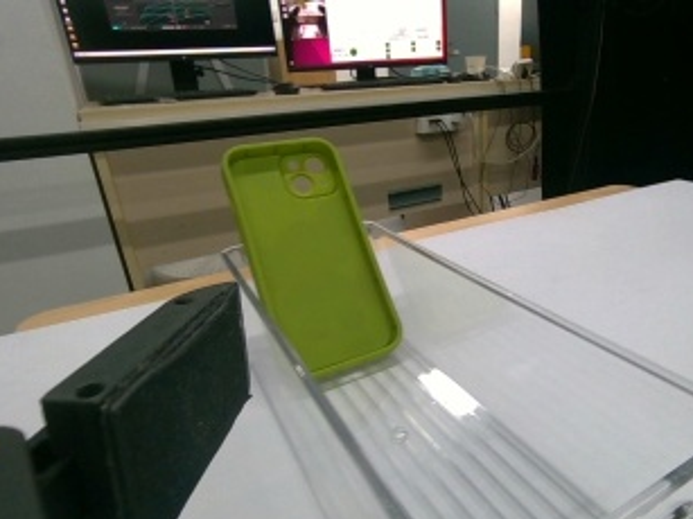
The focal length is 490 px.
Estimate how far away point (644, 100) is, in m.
1.397
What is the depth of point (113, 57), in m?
1.479
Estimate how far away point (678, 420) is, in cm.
15.5
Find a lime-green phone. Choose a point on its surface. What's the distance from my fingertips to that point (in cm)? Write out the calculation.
Where the fingertips would meet: at (466, 298), depth ≈ 11.2 cm
Lime-green phone: at (312, 258), depth ≈ 30.6 cm
Ahead = object depth - fingertip depth = 30.6 - 11.2 = 19.4 cm
Right of the fingertips ≈ -7.7 cm
Down from the fingertips ≈ -1.4 cm
Total distance = sqrt(ahead^2 + right^2 + down^2) = sqrt(19.4^2 + (-7.7)^2 + (-1.4)^2) = 20.9 cm
